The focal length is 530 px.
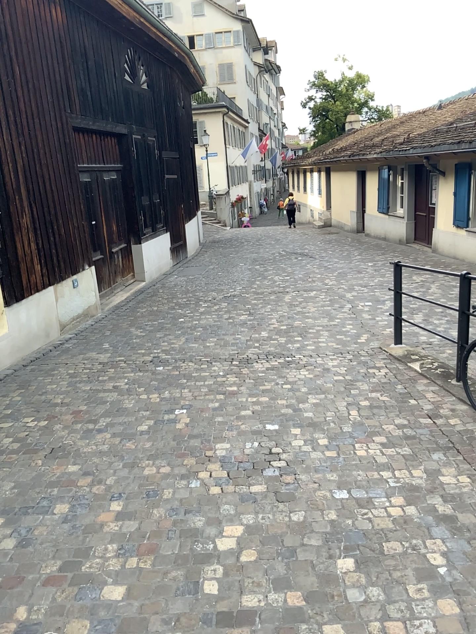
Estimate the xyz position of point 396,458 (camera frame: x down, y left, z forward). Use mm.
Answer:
(949, -1023, 3383)

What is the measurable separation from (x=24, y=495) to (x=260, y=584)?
5.38 feet

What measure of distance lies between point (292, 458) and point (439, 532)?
108 centimetres

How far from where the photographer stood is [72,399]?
4824mm

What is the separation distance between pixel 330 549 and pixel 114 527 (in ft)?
3.71

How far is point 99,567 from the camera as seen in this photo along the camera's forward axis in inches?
97.8

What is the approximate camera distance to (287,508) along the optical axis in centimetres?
290

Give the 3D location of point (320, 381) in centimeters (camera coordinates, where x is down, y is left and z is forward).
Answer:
(66, -77, 490)

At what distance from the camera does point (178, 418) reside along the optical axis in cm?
423

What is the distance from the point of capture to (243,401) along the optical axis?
14.9ft

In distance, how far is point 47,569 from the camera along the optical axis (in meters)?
2.48

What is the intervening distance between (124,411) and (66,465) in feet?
3.12

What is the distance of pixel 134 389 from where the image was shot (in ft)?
16.4

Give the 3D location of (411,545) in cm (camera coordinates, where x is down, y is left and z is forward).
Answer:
(112, -83, 252)

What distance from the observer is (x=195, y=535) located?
2.69 meters

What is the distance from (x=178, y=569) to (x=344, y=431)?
5.83ft

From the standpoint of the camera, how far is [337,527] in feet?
8.82
